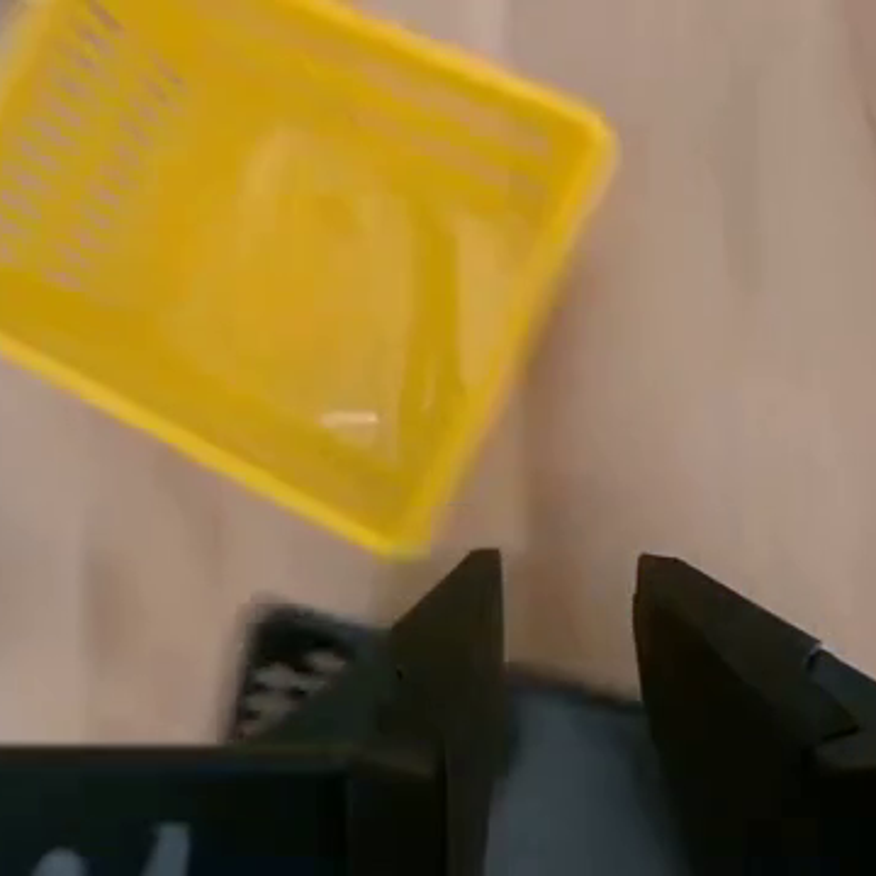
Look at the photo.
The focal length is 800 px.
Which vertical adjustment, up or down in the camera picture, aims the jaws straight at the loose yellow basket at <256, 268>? up
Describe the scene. A yellow plastic basket with slotted sides sits on a light wood-look surface. Dark gripper jaws reach in from the bottom of the view, partly covering a dark object with holes in it. The picture is somewhat blurry.
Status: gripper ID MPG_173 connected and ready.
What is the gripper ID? MPG_173
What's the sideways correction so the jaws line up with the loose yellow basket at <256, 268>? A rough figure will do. left by 88 mm
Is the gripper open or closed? The gripper is open, with a gap between its jaws.
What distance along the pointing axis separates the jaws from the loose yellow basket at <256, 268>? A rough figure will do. 152 mm
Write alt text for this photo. Blurry wrist-camera view of dark gripper jaws near a yellow basket on a pale wooden surface.
